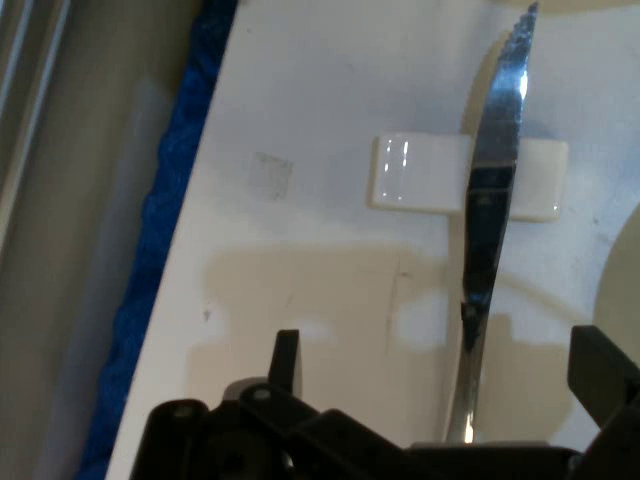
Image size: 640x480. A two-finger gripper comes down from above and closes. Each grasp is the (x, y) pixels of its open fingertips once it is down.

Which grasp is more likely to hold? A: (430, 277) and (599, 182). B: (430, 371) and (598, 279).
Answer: A

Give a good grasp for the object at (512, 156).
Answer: [[362, 154], [573, 219]]

